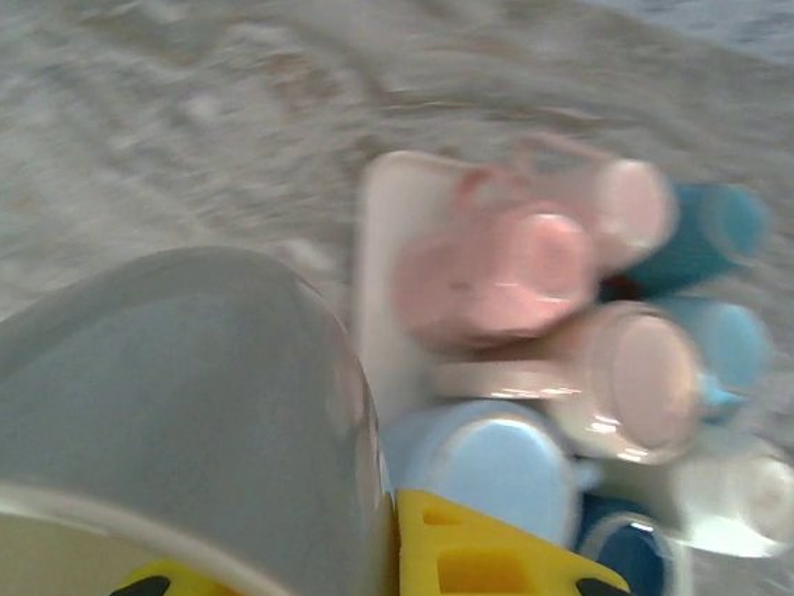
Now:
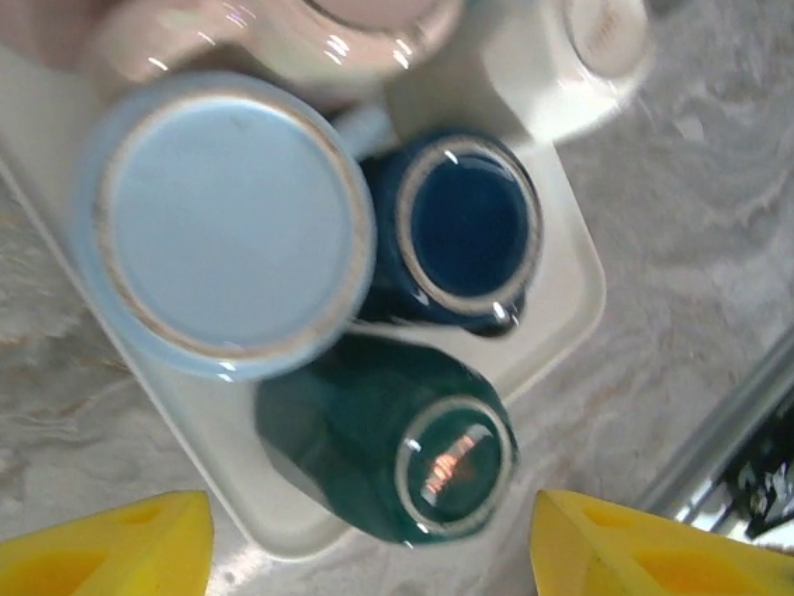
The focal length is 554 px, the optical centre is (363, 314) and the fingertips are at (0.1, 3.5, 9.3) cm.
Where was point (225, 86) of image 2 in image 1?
[527, 417]
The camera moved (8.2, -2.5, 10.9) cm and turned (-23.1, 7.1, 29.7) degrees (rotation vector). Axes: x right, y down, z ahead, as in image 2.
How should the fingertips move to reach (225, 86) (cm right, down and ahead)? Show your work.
Same point in image 1: (527, 417)
Lens distortion: small
Corrected for the turn = (527, 417) rotated by (23.1, -7.1, -29.7) degrees = (433, 122)
Parallax in x = 433 - 225 = 208 px
Pixels from centre = 433 - 363 = 70 px
Depth = (focal length * move right - pixels from centre * move ahead) / parallax = (554 * 8.2 - 70 * 10.9) / 208 = (4542.8 - 763) / 208 = 3779.8 / 208 = 18.2 cm
Right of the camera = (x - centre x) * depth / focal length = (225 - 363) * 18.2 / 554 = -4.5 cm
Down from the camera = (y - centre y) * depth / focal length = (86 - 314) * 18.2 / 554 = -7.5 cm
Offset = (right, down, depth) - fingertips = (-4.5, -7.5, 18.2) - (0.1, 3.5, 9.3) = (-4.6, -11.0, 8.9) cm
Between the fingers? no
